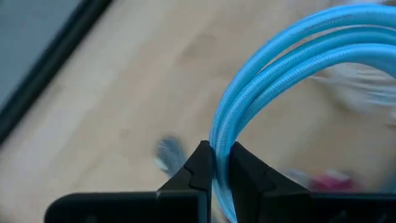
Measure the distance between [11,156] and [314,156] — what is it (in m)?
0.422

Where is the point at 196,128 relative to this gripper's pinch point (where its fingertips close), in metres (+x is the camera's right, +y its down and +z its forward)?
(-0.014, 0.000, 0.156)

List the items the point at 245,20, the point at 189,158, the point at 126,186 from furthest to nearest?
the point at 126,186
the point at 245,20
the point at 189,158

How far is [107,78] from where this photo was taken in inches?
10.62

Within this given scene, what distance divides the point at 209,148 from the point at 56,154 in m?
0.284

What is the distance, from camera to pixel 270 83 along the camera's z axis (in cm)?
8.4

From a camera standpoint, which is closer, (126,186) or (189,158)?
(189,158)

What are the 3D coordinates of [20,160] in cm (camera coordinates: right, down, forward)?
(-25.9, 6.8, 28.7)

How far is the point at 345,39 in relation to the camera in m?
0.080

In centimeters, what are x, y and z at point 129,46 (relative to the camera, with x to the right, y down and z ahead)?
(-9.4, -8.9, 26.5)

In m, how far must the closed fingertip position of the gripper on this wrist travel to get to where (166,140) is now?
0.170

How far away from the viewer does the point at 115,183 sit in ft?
0.915

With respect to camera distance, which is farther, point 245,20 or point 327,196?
point 245,20

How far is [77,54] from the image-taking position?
0.887ft

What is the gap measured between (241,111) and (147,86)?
0.203 metres

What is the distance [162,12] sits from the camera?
10.19 inches

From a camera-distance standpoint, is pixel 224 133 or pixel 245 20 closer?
pixel 224 133

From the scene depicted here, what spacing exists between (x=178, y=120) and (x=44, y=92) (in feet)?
0.635

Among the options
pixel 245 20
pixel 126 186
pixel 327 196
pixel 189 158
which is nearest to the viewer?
pixel 327 196

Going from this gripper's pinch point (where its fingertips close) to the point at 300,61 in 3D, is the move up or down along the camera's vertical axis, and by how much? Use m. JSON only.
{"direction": "up", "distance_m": 0.040}

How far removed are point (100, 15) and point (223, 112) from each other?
0.259 metres

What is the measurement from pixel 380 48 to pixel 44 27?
1.142 feet

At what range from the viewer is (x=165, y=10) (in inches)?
10.17

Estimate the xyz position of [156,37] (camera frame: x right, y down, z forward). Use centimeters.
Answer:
(-5.7, -9.9, 26.2)

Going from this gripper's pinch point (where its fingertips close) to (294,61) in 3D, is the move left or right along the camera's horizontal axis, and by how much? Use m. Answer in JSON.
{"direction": "right", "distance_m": 0.028}

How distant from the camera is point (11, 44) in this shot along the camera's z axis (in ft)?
0.890

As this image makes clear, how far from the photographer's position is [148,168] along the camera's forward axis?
0.274 meters
